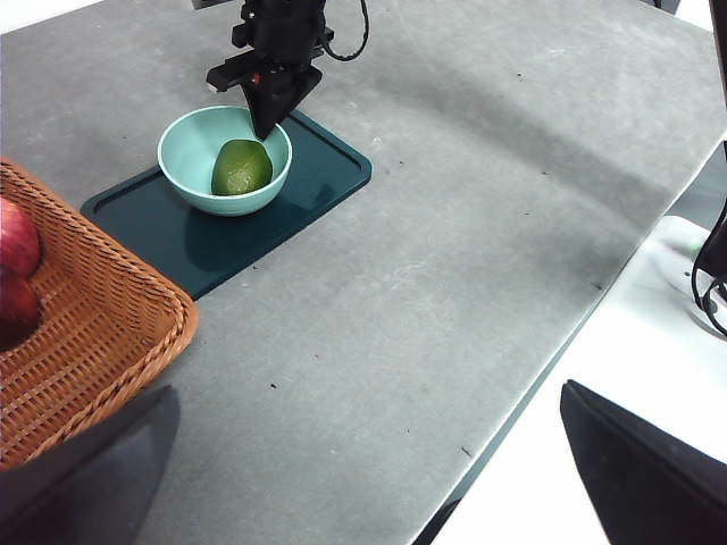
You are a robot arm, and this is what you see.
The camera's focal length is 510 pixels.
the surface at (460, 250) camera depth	20.3 inches
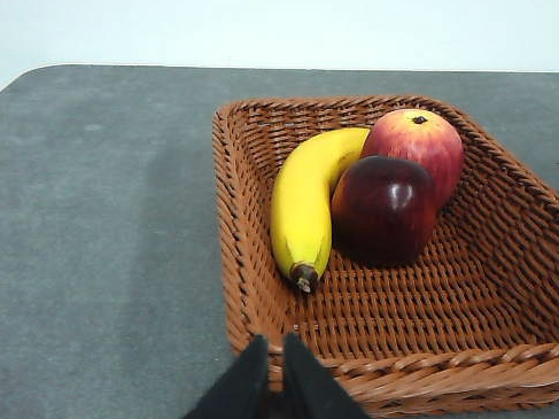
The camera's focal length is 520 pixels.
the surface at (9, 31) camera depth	26.5 inches
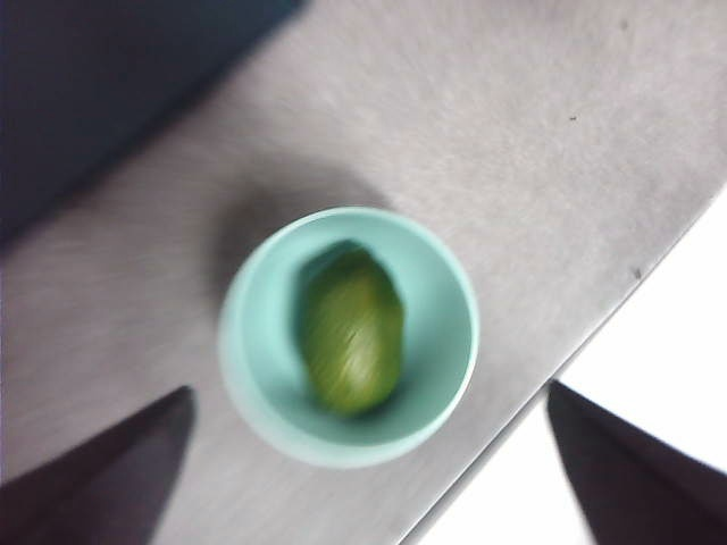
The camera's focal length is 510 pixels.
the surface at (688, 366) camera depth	13.6 inches
